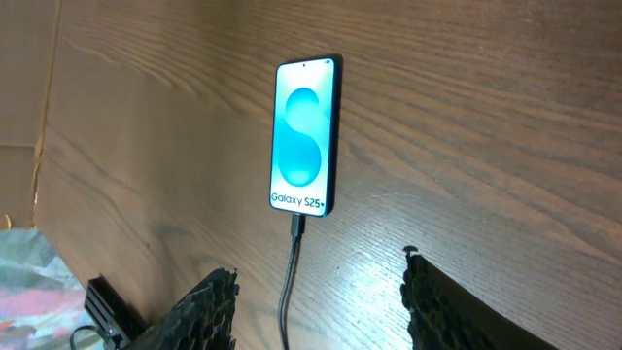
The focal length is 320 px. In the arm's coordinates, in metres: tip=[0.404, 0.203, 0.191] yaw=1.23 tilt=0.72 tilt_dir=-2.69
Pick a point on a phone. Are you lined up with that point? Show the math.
Phone: at (307, 93)
Going straight down, the gripper lands at: (436, 226)
Gap right in the image ≈ -0.119 m
Gap up in the image ≈ 0.128 m
Image right, in the arm's axes = (cos(yaw), sin(yaw)) = (cos(1.23), sin(1.23)) = (0.334, 0.942)
Image up, in the arm's axes = (-sin(yaw), cos(yaw)) = (-0.942, 0.334)
Move = gap right * image right + gap up * image up = -0.119 * (0.334, 0.942) + 0.128 * (-0.942, 0.334) = (-0.160, -0.069) m
Target = tip + move = (0.404, 0.203) + (-0.160, -0.069) = (0.244, 0.134) m
Distance to move = sqrt((-0.160)^2 + (-0.069)^2) = 0.174 m
Lined up (within 0.02 m)? 0.174 >= 0.02, so no
